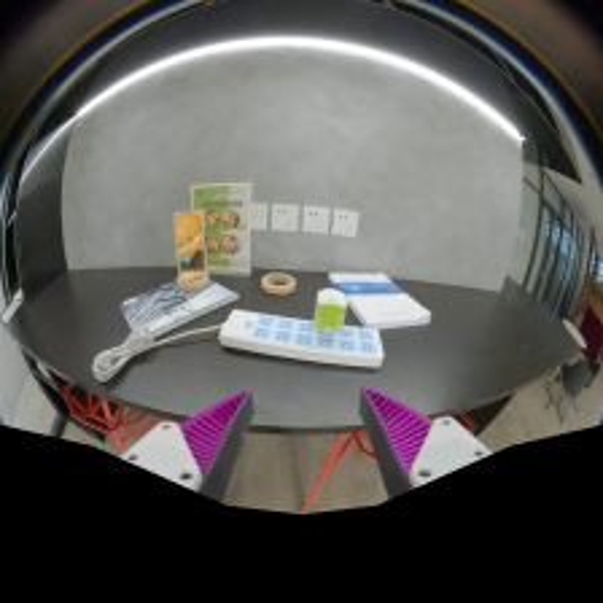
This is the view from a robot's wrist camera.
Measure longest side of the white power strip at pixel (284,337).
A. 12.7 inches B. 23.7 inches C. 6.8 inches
A.
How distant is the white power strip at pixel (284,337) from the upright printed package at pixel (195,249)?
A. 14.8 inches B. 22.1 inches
A.
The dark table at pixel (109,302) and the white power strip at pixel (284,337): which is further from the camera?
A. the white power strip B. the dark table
B.
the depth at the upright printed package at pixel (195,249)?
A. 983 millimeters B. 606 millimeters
B.
